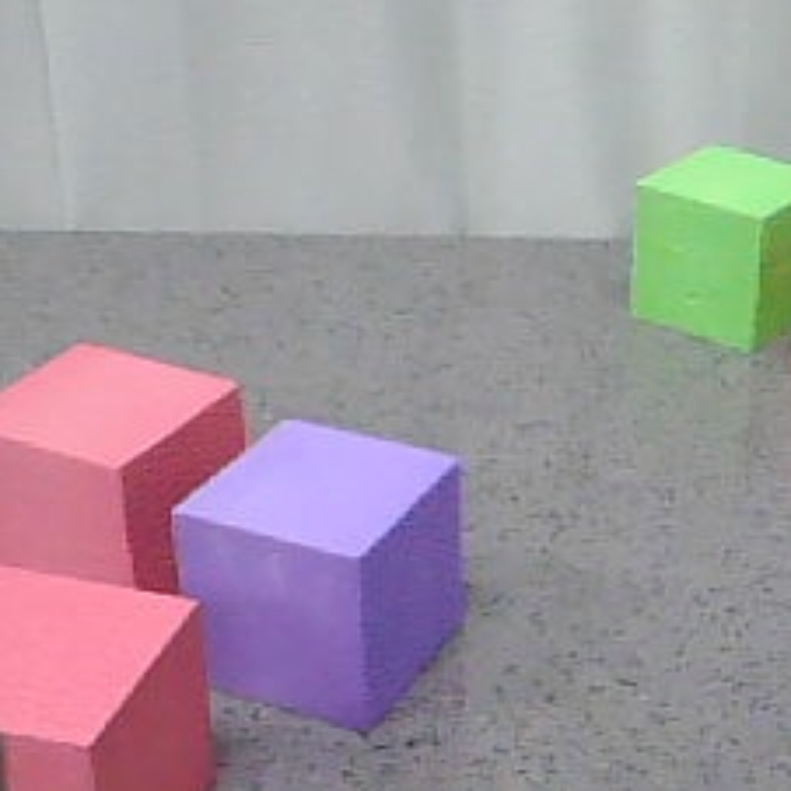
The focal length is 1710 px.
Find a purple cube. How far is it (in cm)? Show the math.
Location: (316, 551)
Endpoints: (287, 709), (348, 433)
Size in pixels = √((348 − 287)² + (709 − 433)²) = 283 px
Real size ≈ 8.2 cm
Distance = focal length × real size / size in pixels = 1710 × 8.2 / 283 = 49.5 cm
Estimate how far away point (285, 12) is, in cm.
74.1
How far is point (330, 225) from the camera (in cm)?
79.3
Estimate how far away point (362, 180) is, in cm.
78.2
